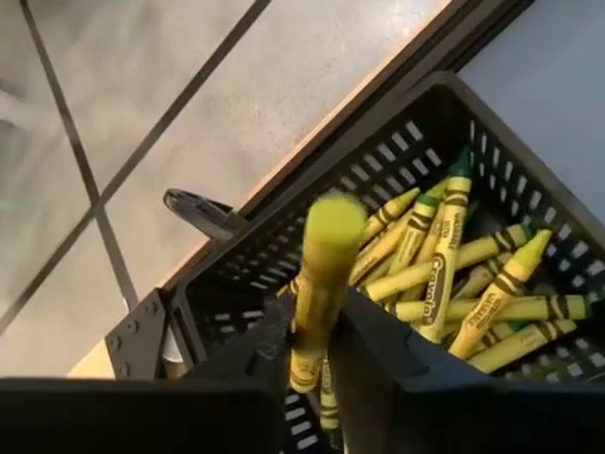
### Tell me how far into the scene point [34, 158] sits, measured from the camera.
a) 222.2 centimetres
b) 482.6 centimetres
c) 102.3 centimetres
a)

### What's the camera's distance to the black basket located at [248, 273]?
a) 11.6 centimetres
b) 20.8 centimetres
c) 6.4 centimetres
b)

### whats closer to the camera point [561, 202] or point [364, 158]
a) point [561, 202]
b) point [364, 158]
a)

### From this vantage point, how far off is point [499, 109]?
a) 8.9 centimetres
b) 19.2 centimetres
b)

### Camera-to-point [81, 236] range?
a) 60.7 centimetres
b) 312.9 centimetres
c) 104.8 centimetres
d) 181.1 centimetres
d)

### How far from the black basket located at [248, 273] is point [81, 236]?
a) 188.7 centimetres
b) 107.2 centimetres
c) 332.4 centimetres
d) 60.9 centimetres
a)

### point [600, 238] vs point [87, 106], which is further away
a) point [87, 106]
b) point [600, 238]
a)

